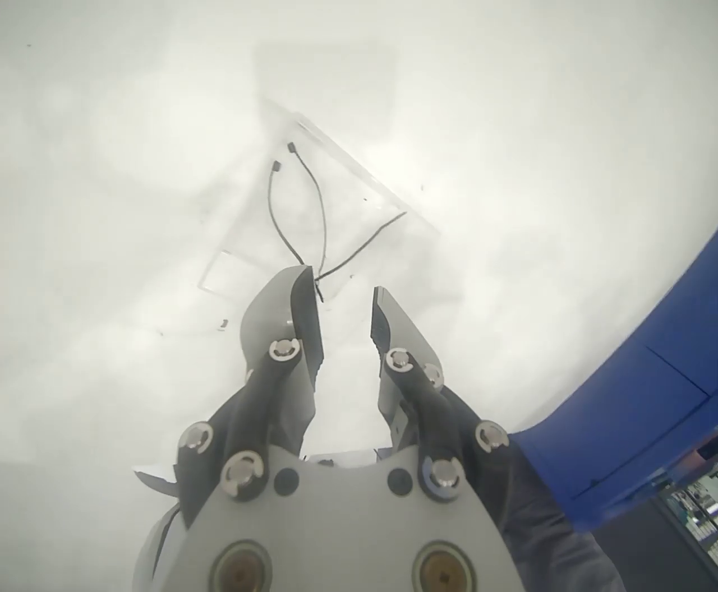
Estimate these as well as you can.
**Question:** Pixel (346, 145) is how far from the camera, in cm? No need to be exact. Just the number.
**Answer:** 15

**Question:** Checking: how far is pixel (440, 118) from pixel (346, 145), in cm? No need to be exact. Just the number.
**Answer:** 6

**Question:** Which one is closer up, pixel (574, 474) or pixel (373, 227)?
**Answer:** pixel (373, 227)

**Question:** How far does the camera sit from pixel (440, 118), in cm? No need to be exact. Just the number.
**Answer:** 15

**Question:** What distance separates pixel (483, 370) from the camera, in cm? No need to be exact. Just the number.
**Answer:** 31

**Question:** i need the depth for pixel (94, 255)
In cm, please. No need to be exact. Just the number.
**Answer:** 15

